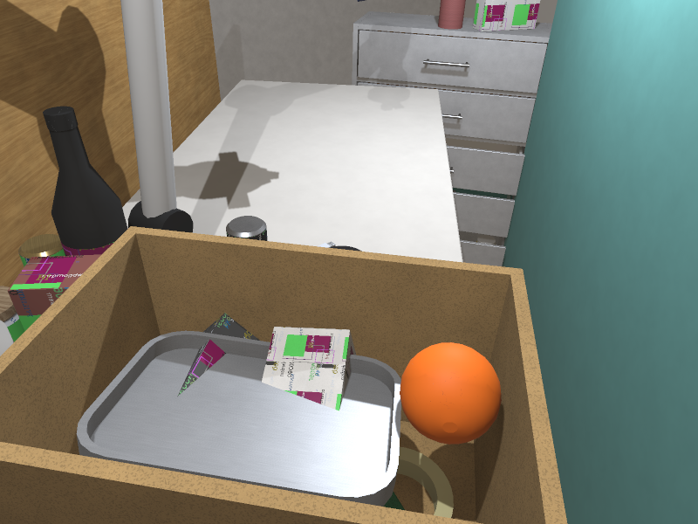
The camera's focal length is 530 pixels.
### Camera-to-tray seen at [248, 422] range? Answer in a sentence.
It's roughly 41.1 centimetres from the lens.

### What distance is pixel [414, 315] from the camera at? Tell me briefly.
Approximately 51.6 centimetres.

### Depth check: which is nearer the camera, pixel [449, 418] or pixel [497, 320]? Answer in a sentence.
I'd say pixel [449, 418].

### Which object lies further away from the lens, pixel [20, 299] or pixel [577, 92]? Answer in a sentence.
Pixel [577, 92] is the more distant one.

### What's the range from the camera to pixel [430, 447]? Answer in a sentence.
I'd say 57.6 centimetres.

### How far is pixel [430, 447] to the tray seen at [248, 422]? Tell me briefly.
approx 24.8 centimetres

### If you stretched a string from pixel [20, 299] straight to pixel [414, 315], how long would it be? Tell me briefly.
Just about 40.7 centimetres.

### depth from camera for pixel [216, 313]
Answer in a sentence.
Its depth is about 55.9 centimetres.

